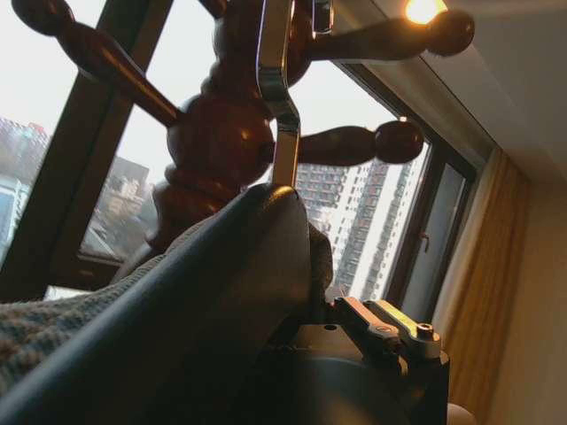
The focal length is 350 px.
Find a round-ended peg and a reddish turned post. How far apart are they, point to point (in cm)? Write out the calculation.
Round-ended peg: at (399, 137), depth ≈ 20.7 cm
Reddish turned post: at (219, 135), depth ≈ 24.7 cm
Offset in the image plane ≈ 11.5 cm
Depth offset = 24.7 - 20.7 = 4.0 cm
Total distance = sqrt(offset in the image plane^2 + depth offset^2) = sqrt(11.5^2 + 4.0^2) = 12.2 cm
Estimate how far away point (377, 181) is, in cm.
201.4
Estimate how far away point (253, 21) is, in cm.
24.6
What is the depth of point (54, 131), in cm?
111.7
